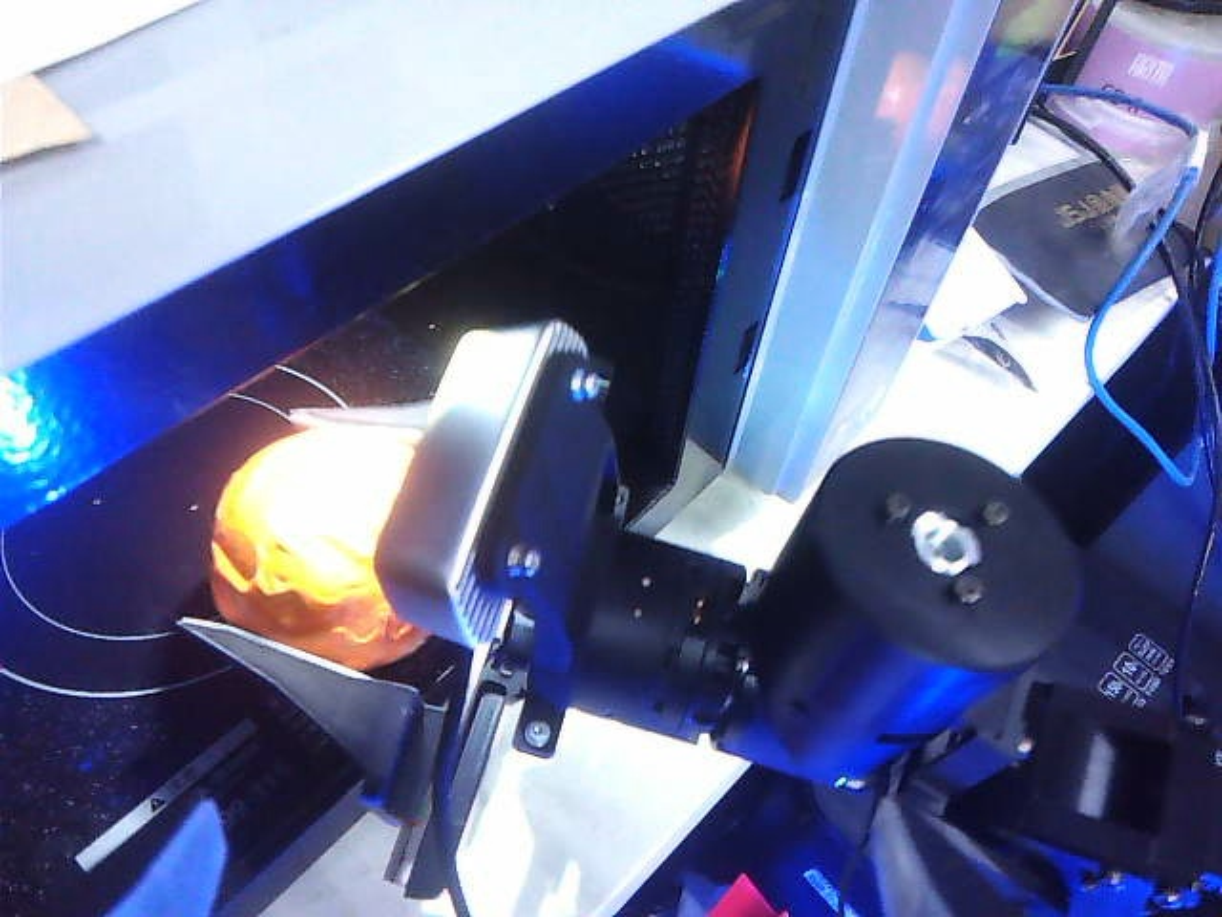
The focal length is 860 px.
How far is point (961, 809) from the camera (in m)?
0.231
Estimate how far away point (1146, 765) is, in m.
0.216
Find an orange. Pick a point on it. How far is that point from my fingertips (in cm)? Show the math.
Where the fingertips would meet: at (542, 808), depth: about 9.5 cm
Orange: at (289, 545), depth: about 24.2 cm
Forward = object depth - fingertip depth = 24.2 - 9.5 = 14.7 cm
Right of the fingertips: about -8.5 cm
Down from the fingertips: about -1.4 cm
Distance = sqrt(forward^2 + right^2 + down^2) = sqrt(14.7^2 + (-8.5)^2 + (-1.4)^2) = 17.0 cm
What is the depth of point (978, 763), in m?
0.217
